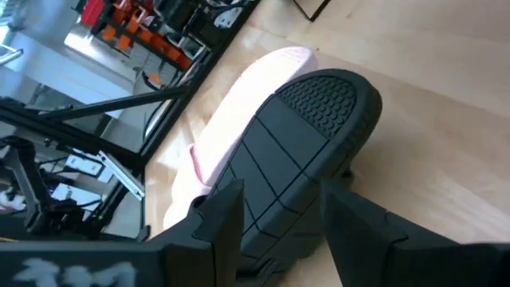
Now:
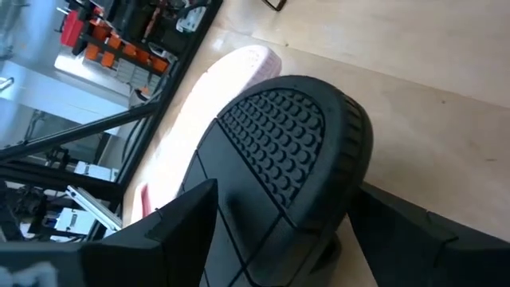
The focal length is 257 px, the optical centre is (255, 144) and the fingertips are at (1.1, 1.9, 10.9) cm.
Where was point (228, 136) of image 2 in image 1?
[286, 104]
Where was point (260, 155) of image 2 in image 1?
[313, 113]
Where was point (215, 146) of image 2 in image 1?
[274, 111]
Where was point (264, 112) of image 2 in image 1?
[316, 89]
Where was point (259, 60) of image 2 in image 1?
[303, 58]
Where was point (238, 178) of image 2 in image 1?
[298, 126]
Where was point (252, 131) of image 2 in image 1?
[306, 100]
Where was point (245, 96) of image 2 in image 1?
[300, 80]
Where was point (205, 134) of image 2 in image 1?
[263, 104]
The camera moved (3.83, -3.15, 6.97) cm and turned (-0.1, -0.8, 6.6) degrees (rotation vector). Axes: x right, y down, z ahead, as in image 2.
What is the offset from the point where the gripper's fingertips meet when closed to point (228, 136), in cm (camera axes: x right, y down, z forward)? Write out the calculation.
Match in image 1: (286, 104)
Lens distortion: small
Without the rotation = (286, 104) rotated by (0.1, 0.8, -6.6) degrees = (285, 100)
Disparity in x = 285 − 228 = 57 px
Pixels from centre = 285 − 255 = 30 px
Depth = (focal length × move right − pixels from centre × move ahead) ÷ disparity = (257 × 3.83 − 30 × 6.97) ÷ 57 = (984.31 − 209.1) ÷ 57 = 775.21 ÷ 57 = 13.6 cm
Right of the camera = (x − centre x) × depth ÷ focal length = (228 − 255) × 13.6 ÷ 257 = -1.4 cm
Down from the camera = (y − centre y) × depth ÷ focal length = (136 − 144) × 13.6 ÷ 257 = -0.4 cm
From the fingertips = (right, down, depth) − fingertips = (-1.4, -0.4, 13.6) − (1.1, 1.9, 10.9) = (-2.5, -2.3, 2.7) cm
Between the fingers? no
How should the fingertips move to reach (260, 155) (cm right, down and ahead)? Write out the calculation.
Match in image 1: (313, 113)
Lens distortion: small
Without the rotation = (313, 113) rotated by (0.1, 0.8, -6.6) degrees = (313, 106)
Disparity in x = 313 − 260 = 53 px
Pixels from centre = 313 − 255 = 58 px
Depth = (focal length × move right − pixels from centre × move ahead) ÷ disparity = (257 × 3.83 − 58 × 6.97) ÷ 53 = (984.31 − 404.26) ÷ 53 = 580.05 ÷ 53 = 10.9 cm
Right of the camera = (x − centre x) × depth ÷ focal length = (260 − 255) × 10.9 ÷ 257 = 0.2 cm
Down from the camera = (y − centre y) × depth ÷ focal length = (155 − 144) × 10.9 ÷ 257 = 0.5 cm
From the fingertips = (right, down, depth) − fingertips = (0.2, 0.5, 10.9) − (1.1, 1.9, 10.9) = (-0.9, -1.4, 0.0) cm
Between the fingers? maybe
